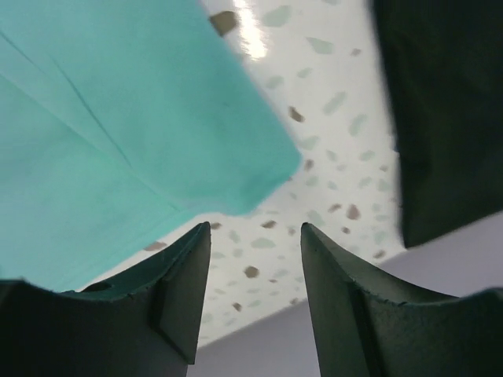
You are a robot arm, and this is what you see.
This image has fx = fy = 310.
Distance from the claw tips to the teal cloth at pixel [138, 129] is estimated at 107mm.
